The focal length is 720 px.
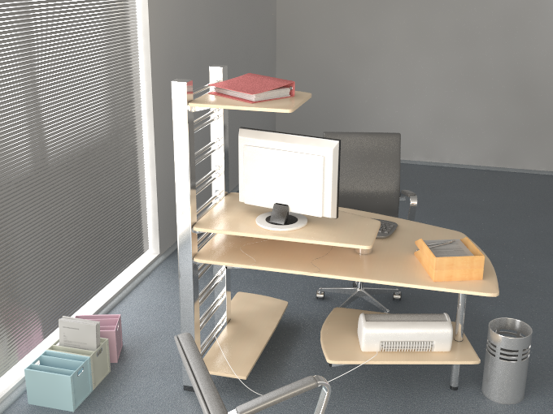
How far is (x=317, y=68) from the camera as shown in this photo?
760 cm

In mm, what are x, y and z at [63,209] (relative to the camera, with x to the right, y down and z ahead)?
(-1180, 10, 4022)

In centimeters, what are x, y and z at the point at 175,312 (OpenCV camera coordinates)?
(-62, 64, 446)

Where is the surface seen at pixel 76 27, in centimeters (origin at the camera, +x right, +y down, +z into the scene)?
(-110, -99, 397)

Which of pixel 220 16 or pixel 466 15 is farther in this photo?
pixel 466 15

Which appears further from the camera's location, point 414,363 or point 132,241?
point 132,241

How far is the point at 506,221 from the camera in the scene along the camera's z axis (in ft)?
19.7

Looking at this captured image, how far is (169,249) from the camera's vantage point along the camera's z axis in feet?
17.5

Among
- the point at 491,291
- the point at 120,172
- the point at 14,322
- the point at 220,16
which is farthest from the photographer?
the point at 220,16

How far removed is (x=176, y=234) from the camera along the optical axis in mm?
5452

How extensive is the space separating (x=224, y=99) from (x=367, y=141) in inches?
57.7

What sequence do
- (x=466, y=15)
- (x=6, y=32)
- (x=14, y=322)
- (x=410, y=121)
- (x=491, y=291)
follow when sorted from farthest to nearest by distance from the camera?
(x=410, y=121), (x=466, y=15), (x=14, y=322), (x=6, y=32), (x=491, y=291)

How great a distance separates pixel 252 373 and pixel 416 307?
1252 millimetres

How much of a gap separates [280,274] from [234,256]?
62.0 inches

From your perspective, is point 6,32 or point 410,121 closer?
point 6,32

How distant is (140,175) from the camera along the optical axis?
492 centimetres

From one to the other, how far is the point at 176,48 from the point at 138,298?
1791mm

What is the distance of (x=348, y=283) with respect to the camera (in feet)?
15.9

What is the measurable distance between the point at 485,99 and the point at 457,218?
1.79m

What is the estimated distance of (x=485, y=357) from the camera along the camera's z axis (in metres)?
3.59

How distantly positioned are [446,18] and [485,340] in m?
3.99

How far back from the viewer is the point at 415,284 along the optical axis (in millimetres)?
3153

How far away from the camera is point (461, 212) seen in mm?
6195
